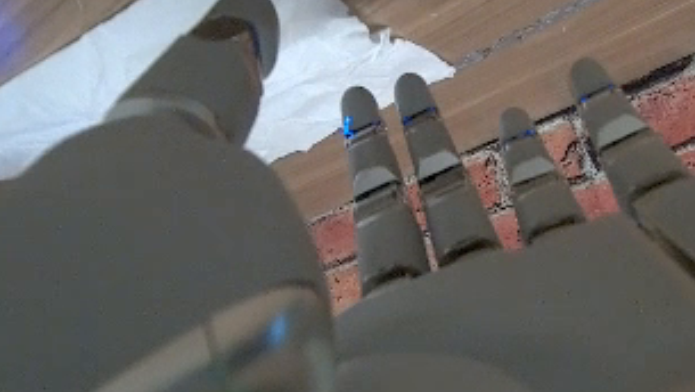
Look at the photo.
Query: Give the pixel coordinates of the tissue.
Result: 131,58
